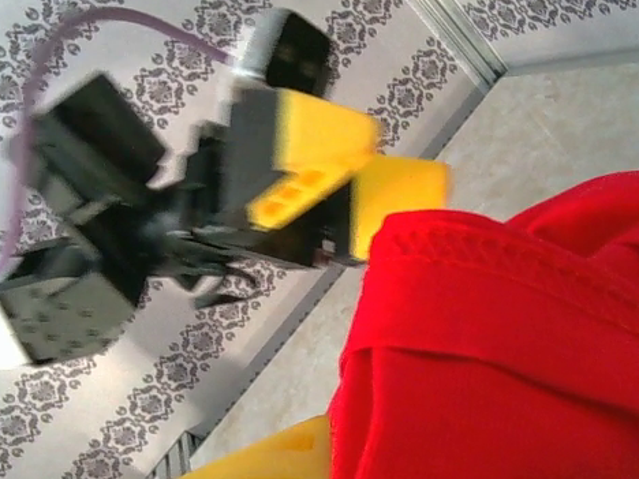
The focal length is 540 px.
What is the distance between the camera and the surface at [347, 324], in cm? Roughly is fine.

Roughly 66 cm.

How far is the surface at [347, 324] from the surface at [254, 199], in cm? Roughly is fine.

It comes to 47 cm.

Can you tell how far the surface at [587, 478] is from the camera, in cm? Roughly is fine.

It's 7 cm away.

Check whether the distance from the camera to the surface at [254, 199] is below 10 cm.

no

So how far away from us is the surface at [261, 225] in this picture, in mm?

Estimated at 230 mm.

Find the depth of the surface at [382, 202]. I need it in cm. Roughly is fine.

Roughly 26 cm from the viewpoint.

